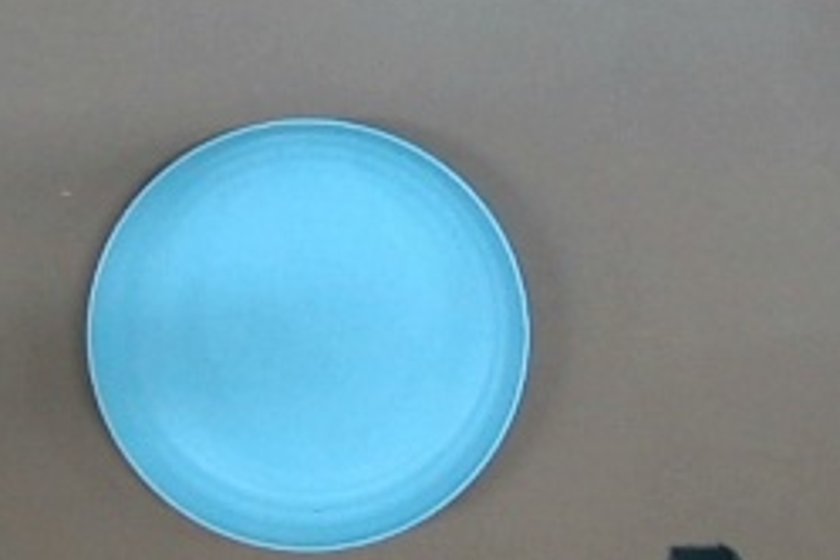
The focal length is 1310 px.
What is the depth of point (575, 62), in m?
0.602
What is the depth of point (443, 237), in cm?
60.4
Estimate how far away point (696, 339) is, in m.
0.611
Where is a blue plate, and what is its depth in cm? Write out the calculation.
Position in the image: (305, 335)
Endpoints: (86, 335), (531, 335)
Size in pixels = 531 - 86 = 445 px
Physical size ≈ 20.5 cm
Distance from the camera = focal length × physical size / size in pixels = 1310 × 20.5 / 445 = 60.3 cm
